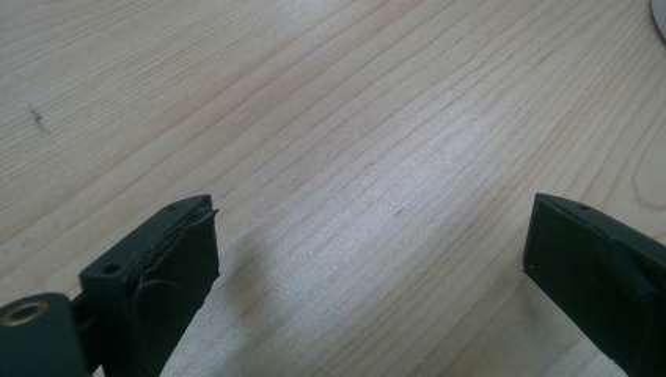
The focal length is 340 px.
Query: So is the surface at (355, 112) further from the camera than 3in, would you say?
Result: Yes.
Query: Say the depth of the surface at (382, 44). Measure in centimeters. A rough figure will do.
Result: Close to 14cm.
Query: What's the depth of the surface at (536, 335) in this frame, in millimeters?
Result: It's roughly 95mm from the lens.
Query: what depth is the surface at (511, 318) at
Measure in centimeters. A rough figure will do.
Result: 10cm or so.
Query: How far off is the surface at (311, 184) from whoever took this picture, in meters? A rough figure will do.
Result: Around 0.12m.
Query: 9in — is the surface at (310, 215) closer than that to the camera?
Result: Yes.
